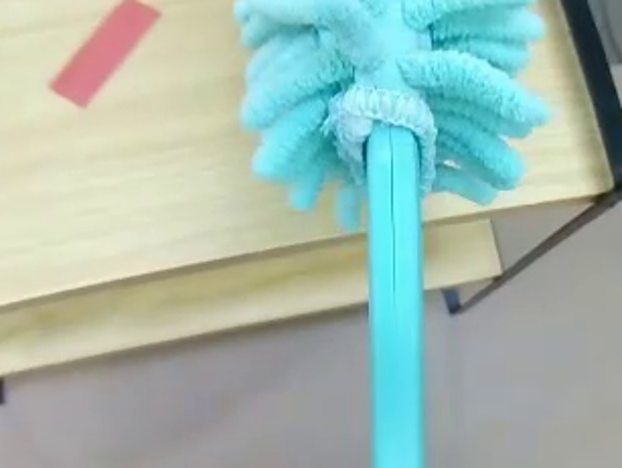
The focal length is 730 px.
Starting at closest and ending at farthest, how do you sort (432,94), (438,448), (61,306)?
(432,94), (61,306), (438,448)

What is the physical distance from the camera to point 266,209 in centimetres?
27.2

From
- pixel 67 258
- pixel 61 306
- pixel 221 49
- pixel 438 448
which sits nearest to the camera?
pixel 67 258

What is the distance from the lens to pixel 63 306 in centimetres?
44.6

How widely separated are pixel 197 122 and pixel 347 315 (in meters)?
0.351

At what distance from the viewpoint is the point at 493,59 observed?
13.8 cm

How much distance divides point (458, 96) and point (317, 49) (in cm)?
2.8

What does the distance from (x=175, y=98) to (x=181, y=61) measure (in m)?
0.016

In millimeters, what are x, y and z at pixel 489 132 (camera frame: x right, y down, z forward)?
(34, -20, 141)

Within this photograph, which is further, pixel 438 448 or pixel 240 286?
pixel 438 448

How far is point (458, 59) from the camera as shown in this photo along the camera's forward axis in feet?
0.420

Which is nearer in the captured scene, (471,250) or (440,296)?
(471,250)

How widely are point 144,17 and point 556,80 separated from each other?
0.170m

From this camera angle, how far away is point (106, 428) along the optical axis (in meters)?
0.583

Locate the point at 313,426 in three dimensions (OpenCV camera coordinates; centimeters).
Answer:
(0.0, 15.6, 58.3)

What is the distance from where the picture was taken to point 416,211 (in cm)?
12.5

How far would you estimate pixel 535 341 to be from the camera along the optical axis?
1.968 ft

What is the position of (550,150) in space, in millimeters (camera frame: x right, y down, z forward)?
(92, -34, 276)

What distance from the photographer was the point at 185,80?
0.286 metres

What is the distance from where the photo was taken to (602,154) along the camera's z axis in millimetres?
274

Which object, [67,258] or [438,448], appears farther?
[438,448]

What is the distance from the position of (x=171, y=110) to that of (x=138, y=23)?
1.74 inches

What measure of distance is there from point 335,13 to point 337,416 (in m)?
0.496
